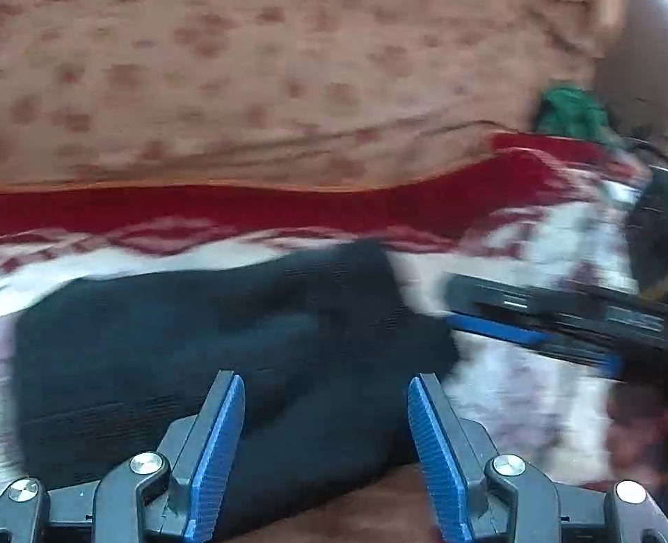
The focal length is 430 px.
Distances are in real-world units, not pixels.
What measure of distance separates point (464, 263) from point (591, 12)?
586 millimetres

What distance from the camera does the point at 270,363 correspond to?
0.21m

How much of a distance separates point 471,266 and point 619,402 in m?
0.33

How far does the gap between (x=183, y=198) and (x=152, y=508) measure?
1.315ft

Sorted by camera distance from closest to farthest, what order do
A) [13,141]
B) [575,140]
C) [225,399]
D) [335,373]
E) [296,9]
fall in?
[225,399]
[335,373]
[13,141]
[296,9]
[575,140]

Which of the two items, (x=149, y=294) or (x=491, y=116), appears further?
(x=491, y=116)

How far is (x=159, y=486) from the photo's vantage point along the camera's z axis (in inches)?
2.79

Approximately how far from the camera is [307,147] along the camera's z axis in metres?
0.49

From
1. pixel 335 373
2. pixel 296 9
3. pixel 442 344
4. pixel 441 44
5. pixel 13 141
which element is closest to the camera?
pixel 335 373

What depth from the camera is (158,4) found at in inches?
15.35

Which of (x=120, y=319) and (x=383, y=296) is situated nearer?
(x=120, y=319)

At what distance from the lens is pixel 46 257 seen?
0.973 feet

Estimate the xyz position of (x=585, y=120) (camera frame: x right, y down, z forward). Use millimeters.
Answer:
(478, -288, 677)

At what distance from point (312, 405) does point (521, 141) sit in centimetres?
57.1

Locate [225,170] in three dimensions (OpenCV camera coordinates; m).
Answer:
(-0.121, -0.113, 0.461)

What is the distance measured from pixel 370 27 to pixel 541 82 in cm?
35.5

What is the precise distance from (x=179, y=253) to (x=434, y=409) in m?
0.30

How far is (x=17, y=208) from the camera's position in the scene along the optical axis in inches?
13.44

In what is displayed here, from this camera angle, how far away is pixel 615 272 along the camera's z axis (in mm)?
429

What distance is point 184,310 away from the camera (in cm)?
21.0

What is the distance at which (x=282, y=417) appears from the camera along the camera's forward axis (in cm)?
20.1

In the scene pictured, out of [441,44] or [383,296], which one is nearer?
[383,296]

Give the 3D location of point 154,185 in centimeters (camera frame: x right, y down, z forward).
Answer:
(-19.3, -9.3, 42.6)
